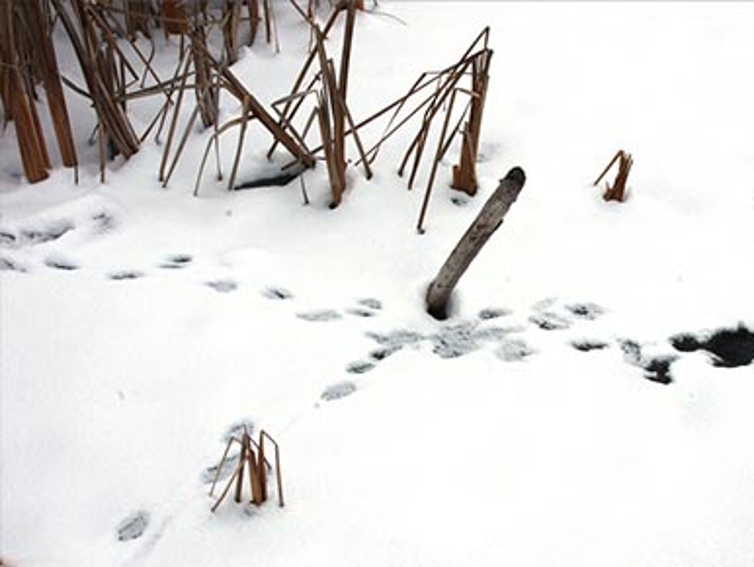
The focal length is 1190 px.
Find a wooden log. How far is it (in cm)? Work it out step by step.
Position in the image: (473, 241)
Endpoints: (428, 311), (520, 169)
Apparent span = √((520 - 428)² + (311 - 169)²) = 169 px
True span ≈ 43.7 cm
Distance from the camera = focal length · true span / apparent span = 1190 · 43.7 / 169 = 307.7 cm
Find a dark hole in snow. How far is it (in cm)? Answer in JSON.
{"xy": [725, 347], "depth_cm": 312.1}
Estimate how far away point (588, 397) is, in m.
2.92
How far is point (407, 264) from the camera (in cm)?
339.8
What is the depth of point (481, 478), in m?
2.73
